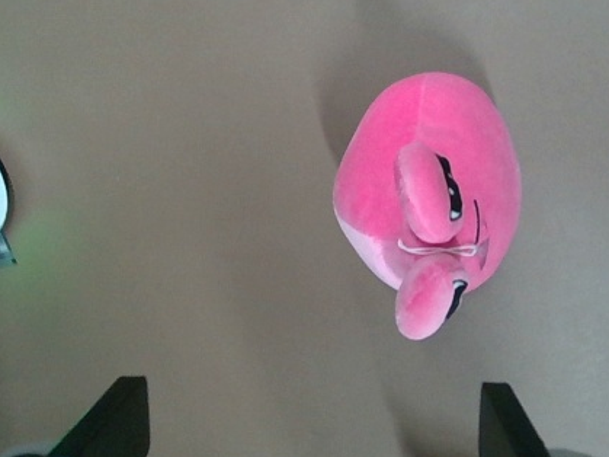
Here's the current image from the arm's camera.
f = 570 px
the pink toy @ x=428, y=178 lateral offset - Right by 0.06 m.
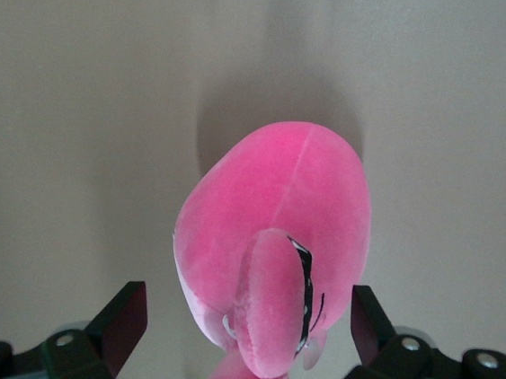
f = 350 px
the pink toy lateral offset - Right by 0.01 m.
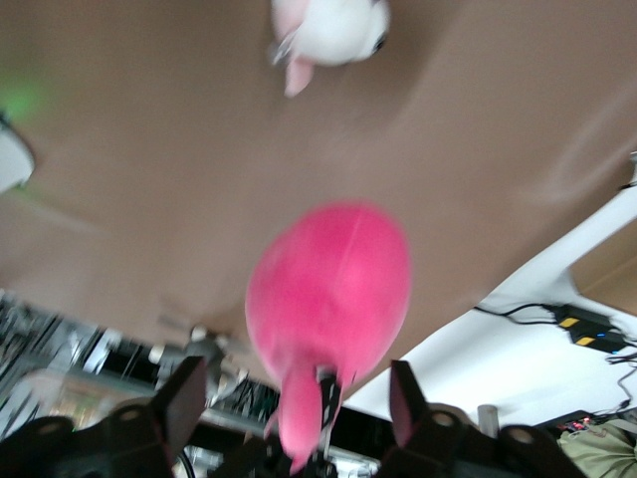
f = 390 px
the pink toy @ x=330, y=284 lateral offset - Right by 0.02 m.
